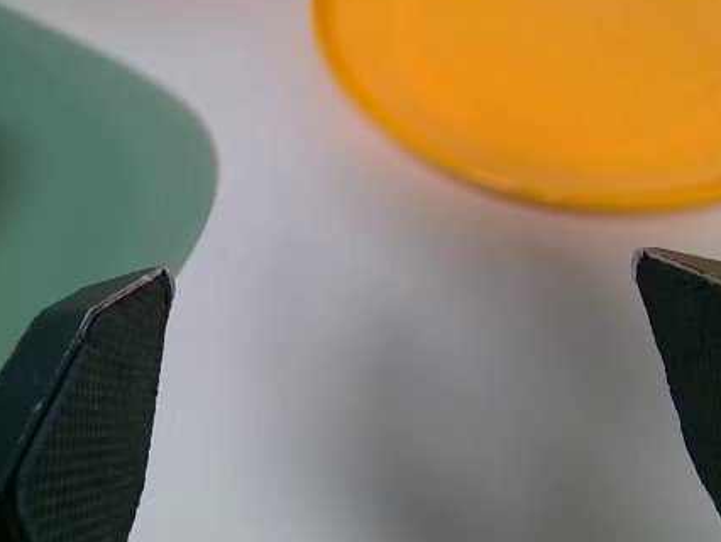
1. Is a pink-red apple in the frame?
No
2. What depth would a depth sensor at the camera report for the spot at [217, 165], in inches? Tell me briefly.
In camera coordinates, the spot at [217, 165] has a depth of 9.2 in.
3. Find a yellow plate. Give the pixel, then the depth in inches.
[591, 19], 10.6 in
